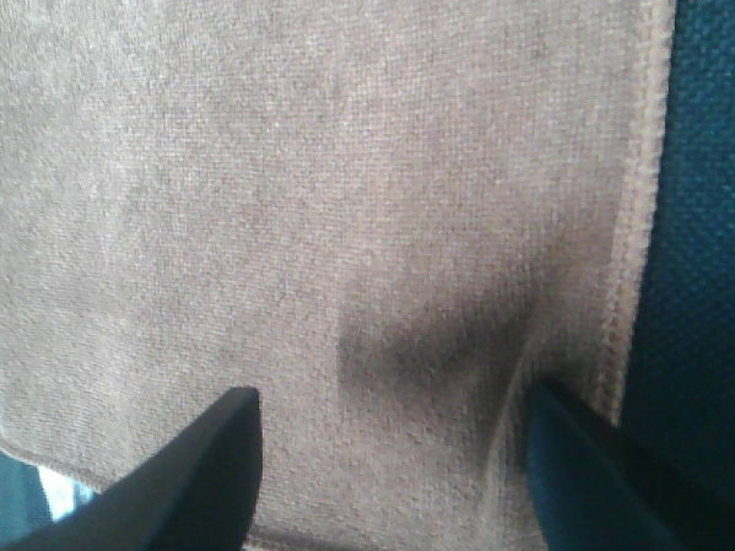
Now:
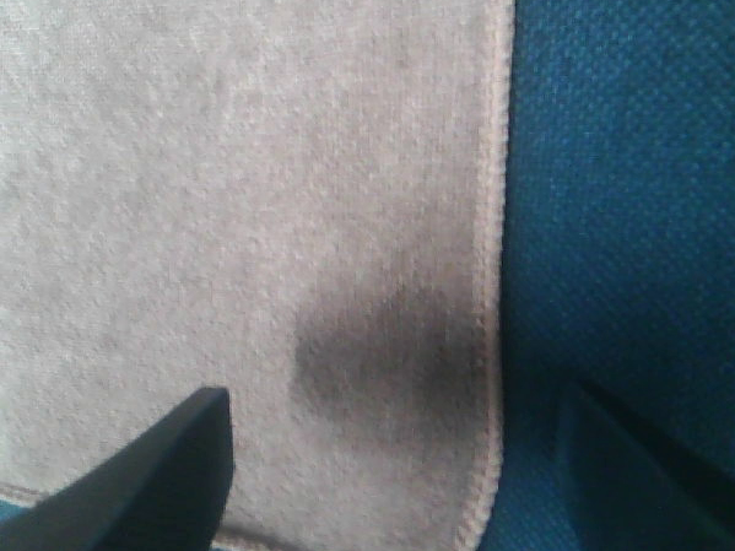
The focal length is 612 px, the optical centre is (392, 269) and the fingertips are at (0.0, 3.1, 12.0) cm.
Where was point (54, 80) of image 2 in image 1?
[171, 94]
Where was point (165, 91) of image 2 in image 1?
[281, 100]
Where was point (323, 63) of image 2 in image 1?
[447, 59]
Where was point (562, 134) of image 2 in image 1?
out of view
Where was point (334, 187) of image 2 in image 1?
[456, 194]
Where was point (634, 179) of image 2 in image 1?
out of view
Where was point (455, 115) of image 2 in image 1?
[600, 108]
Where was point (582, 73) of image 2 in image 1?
out of view
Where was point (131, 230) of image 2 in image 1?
[248, 242]
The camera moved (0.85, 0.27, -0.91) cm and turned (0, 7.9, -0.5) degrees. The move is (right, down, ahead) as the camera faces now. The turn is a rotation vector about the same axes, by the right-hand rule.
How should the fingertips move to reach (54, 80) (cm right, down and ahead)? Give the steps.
Match in image 1: (171, 94)
Lens distortion: small, but the point shifts too little to triangulate reliably
Estimated depth ~ 14.6 cm
Right of the camera = (x - centre x) * depth / focal length = (54 - 392) * 14.6 / 612 = -8.1 cm
Down from the camera = (y - centre y) * depth / focal length = (80 - 269) * 14.6 / 612 = -4.5 cm
Offset = (right, down, depth) - fingertips = (-8.1, -4.5, 14.6) - (0.0, 3.1, 12.0) = (-8.1, -7.6, 2.6) cm
Would the fingertips close on that exact spot? no
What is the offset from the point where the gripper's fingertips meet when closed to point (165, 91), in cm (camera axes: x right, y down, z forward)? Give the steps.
Match in image 1: (281, 100)
Lens distortion: small, but the point shifts too little to triangulate reliably
Estimated depth ~ 13.7 cm
Right of the camera = (x - centre x) * depth / focal length = (165 - 392) * 13.7 / 612 = -5.1 cm
Down from the camera = (y - centre y) * depth / focal length = (91 - 269) * 13.7 / 612 = -4.0 cm
Offset = (right, down, depth) - fingertips = (-5.1, -4.0, 13.7) - (0.0, 3.1, 12.0) = (-5.1, -7.1, 1.7) cm
Would the fingertips close on that exact spot? no
